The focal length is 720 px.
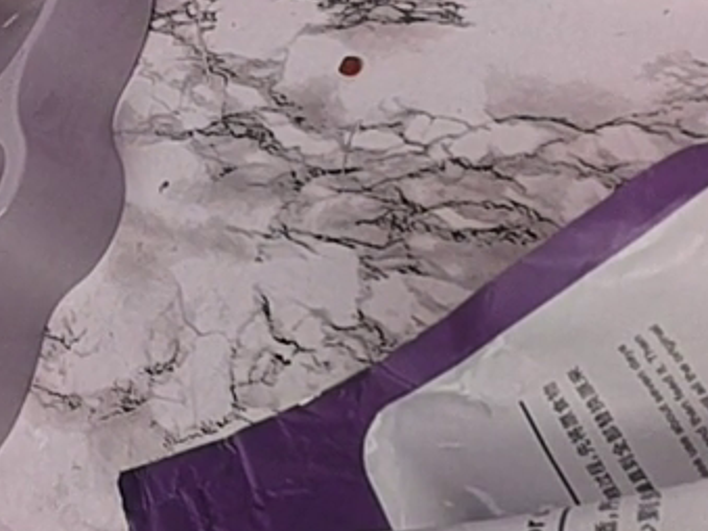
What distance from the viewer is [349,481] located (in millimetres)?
120

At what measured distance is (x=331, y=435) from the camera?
0.411ft

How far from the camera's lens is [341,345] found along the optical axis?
0.253 m

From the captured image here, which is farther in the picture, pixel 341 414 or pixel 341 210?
pixel 341 210

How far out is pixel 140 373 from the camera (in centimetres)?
28.1

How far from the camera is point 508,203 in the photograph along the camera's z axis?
0.246 metres

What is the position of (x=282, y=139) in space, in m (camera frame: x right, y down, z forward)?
(-0.029, -0.051, 0.289)

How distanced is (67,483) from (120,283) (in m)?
0.089

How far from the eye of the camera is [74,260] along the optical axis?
30.0cm

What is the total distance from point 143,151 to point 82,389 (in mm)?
109

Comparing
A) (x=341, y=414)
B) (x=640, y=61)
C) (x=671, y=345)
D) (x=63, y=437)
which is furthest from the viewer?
(x=63, y=437)

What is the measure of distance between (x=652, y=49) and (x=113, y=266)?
0.775 feet

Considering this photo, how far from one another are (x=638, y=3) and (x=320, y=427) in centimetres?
21.4

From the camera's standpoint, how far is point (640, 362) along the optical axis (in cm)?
10.5

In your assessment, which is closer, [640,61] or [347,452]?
[347,452]

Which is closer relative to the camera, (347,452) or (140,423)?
(347,452)

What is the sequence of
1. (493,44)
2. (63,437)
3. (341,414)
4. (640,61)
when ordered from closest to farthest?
(341,414), (640,61), (493,44), (63,437)

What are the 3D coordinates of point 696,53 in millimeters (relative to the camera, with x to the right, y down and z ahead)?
(125, -79, 237)

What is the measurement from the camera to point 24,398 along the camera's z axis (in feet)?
0.987

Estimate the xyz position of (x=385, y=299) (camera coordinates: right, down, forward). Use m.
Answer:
(0.011, 0.012, 0.252)

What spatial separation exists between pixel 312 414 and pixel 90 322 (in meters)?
0.201

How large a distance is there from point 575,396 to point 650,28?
7.57 inches

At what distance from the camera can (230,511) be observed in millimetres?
119
